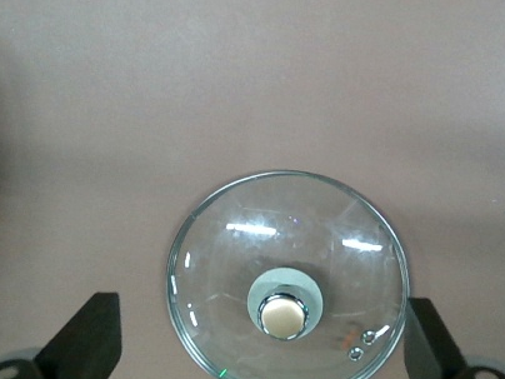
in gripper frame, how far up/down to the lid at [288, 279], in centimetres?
down 9.0

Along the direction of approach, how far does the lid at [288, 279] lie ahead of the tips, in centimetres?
27.5

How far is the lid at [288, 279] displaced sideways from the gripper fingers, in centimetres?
right 0.4

